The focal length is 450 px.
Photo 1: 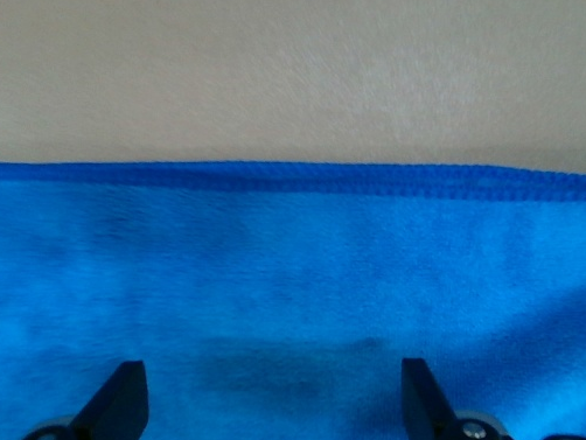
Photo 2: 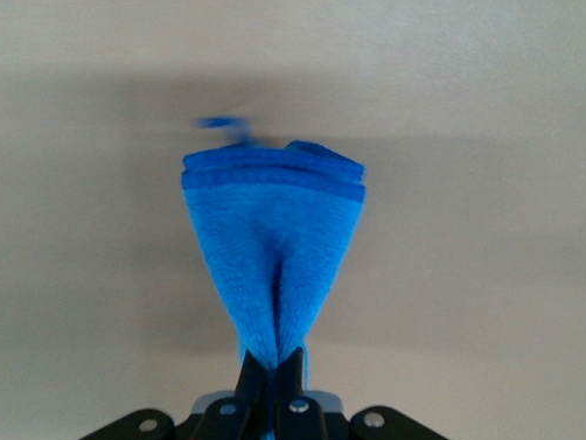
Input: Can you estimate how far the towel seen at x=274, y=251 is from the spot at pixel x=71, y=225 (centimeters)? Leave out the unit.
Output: 17.0
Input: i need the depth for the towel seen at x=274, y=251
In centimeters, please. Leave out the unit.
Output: 15.9
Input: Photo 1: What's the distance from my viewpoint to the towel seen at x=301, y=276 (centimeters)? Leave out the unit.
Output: 16.2
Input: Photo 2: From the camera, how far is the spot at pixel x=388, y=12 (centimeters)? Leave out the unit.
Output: 23.0
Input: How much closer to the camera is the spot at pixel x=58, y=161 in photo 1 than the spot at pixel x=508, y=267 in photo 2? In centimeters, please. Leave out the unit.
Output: 10.1
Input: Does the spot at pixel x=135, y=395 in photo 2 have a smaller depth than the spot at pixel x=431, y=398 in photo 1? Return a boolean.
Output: false
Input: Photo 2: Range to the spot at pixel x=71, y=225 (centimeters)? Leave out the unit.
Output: 27.3
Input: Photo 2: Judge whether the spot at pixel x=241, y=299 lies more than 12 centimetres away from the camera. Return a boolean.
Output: true
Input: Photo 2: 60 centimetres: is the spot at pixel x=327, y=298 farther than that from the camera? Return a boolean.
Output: false
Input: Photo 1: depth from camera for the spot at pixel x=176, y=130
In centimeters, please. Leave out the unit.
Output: 16.1
